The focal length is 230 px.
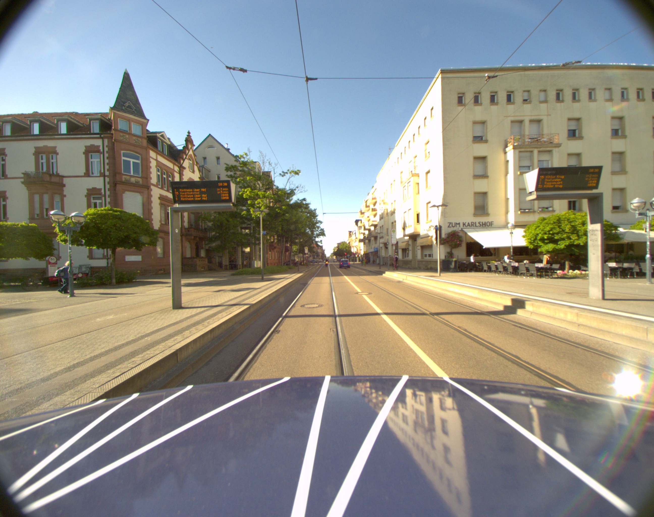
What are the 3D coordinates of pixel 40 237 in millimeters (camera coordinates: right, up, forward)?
(-20778, 1705, 16568)

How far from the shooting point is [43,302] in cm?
991

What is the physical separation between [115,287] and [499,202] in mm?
31352

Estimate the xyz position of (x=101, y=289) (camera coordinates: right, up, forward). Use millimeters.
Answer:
(-14236, -1773, 14384)

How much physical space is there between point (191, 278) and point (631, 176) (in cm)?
4084

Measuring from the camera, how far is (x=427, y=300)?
876 centimetres

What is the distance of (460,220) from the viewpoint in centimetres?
2117

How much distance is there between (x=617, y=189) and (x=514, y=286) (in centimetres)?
2264

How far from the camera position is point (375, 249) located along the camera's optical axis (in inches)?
1962

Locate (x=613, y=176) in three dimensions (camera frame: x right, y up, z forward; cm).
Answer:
(2610, 777, 2104)

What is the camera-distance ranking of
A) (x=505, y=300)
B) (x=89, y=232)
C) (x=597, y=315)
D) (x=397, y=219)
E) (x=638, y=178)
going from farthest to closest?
(x=397, y=219) > (x=638, y=178) > (x=89, y=232) > (x=505, y=300) > (x=597, y=315)

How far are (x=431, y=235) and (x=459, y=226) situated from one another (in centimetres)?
318

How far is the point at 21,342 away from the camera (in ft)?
15.2

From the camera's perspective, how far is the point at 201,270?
29395mm

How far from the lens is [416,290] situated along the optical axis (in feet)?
36.7

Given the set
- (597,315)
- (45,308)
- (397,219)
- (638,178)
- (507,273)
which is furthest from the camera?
(397,219)

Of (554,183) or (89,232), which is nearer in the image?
(554,183)

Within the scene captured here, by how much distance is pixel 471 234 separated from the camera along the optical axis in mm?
20046

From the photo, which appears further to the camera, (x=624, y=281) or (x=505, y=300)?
(x=624, y=281)

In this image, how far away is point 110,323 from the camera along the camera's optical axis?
5731 millimetres

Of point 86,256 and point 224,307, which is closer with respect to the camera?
point 224,307

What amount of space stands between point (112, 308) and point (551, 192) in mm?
13904

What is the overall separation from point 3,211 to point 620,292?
44.6 m
